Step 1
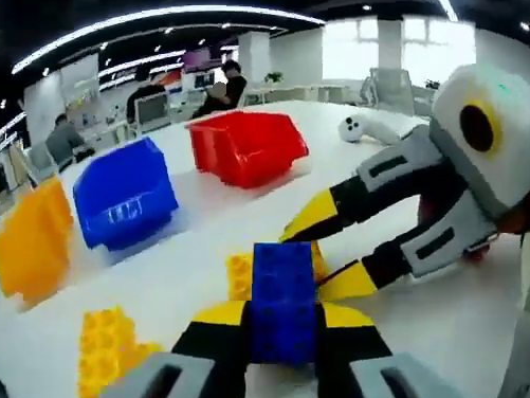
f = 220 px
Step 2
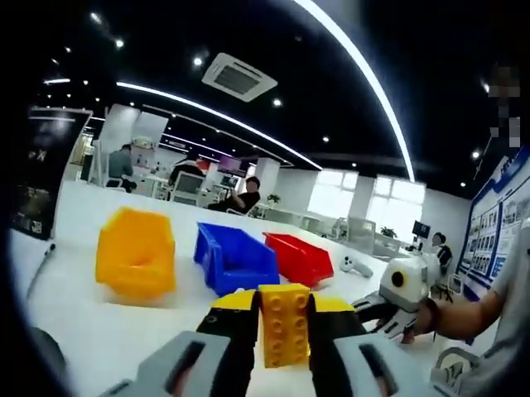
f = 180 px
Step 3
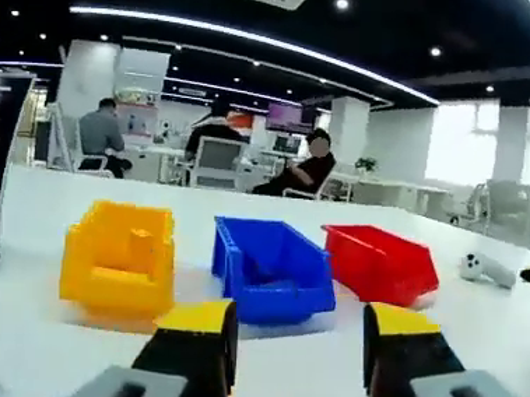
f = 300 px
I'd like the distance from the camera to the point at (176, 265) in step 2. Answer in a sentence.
From where the picture was taken, the point at (176, 265) in step 2 is about 11.1 inches away.
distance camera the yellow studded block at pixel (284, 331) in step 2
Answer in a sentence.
The z-distance from the camera to the yellow studded block at pixel (284, 331) in step 2 is 3.9 inches.
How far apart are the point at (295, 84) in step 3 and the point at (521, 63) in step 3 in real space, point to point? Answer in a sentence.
The real-world distance between the point at (295, 84) in step 3 and the point at (521, 63) in step 3 is approximately 156.6 inches.
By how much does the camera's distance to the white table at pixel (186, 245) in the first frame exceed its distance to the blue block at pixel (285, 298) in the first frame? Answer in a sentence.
The depth of the white table at pixel (186, 245) in the first frame minus the depth of the blue block at pixel (285, 298) in the first frame comes out to 4.0 inches.
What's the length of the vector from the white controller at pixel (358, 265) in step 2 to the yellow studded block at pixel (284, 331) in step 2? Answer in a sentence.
The straight-line distance between the white controller at pixel (358, 265) in step 2 and the yellow studded block at pixel (284, 331) in step 2 is 21.2 inches.
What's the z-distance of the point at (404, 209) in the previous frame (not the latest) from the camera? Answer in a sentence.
The estimated depth of the point at (404, 209) in the previous frame (not the latest) from the camera is 148.8 inches.
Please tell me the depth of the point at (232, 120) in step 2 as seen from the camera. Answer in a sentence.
The distance from the camera to the point at (232, 120) in step 2 is 142.0 inches.
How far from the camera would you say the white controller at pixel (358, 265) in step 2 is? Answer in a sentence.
The distance from the camera to the white controller at pixel (358, 265) in step 2 comes out to 21.7 inches.
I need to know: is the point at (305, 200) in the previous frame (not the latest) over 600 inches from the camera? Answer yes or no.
No.
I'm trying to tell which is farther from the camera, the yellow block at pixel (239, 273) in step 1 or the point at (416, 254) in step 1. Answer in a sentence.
For the yellow block at pixel (239, 273) in step 1 versus the point at (416, 254) in step 1, the deeper object is the yellow block at pixel (239, 273) in step 1.
